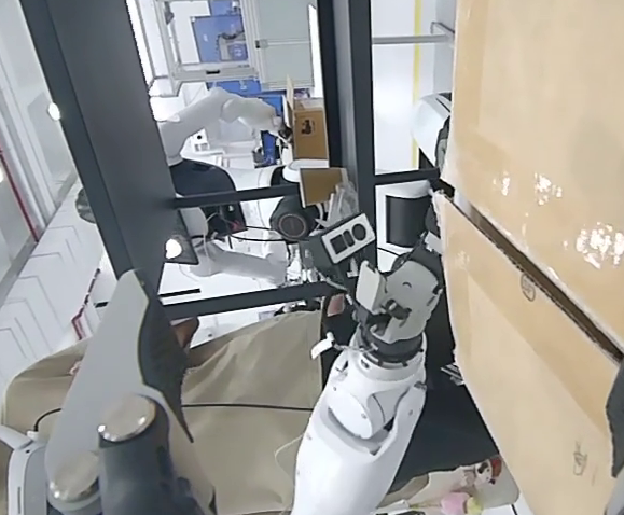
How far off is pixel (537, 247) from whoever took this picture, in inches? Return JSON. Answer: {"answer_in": 6.0}
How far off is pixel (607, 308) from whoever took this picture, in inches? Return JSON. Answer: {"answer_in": 4.9}
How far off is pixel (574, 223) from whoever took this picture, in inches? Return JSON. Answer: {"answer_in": 5.1}
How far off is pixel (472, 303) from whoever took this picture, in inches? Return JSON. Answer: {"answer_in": 9.5}
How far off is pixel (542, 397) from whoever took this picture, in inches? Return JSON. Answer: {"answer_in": 7.1}
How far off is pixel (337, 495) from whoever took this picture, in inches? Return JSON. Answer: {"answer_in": 24.5}
